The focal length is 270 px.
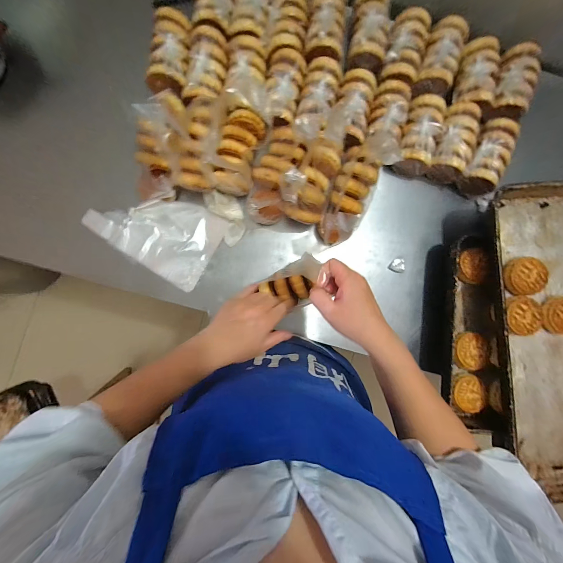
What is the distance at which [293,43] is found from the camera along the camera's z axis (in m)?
0.579

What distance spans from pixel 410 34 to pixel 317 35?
0.197 metres

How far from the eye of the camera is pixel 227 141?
21.59 inches

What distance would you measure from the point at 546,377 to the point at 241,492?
682 mm

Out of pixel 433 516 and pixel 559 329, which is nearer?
pixel 433 516

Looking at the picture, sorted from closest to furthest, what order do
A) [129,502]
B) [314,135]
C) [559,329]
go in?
1. [129,502]
2. [314,135]
3. [559,329]

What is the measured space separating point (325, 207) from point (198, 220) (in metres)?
0.289

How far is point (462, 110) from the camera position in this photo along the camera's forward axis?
0.576m

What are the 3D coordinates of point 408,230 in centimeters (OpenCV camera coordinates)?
(29.8, -12.0, 63.8)

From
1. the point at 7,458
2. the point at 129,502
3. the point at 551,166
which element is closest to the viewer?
the point at 129,502

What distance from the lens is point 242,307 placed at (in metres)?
0.403

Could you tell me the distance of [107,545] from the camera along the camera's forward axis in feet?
0.518

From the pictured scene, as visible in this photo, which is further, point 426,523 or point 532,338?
point 532,338

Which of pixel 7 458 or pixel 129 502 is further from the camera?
pixel 7 458

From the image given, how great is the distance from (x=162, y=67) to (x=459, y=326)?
2.666 feet

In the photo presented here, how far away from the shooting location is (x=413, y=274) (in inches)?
24.97

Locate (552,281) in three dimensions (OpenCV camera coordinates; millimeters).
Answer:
(568, 0, 570)

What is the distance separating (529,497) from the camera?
282 millimetres

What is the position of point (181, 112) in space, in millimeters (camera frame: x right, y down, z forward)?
(-194, -325, 525)

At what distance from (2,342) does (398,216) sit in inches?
73.76

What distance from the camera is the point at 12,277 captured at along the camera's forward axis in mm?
1249

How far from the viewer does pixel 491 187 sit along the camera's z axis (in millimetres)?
601

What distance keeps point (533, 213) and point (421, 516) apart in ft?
2.142
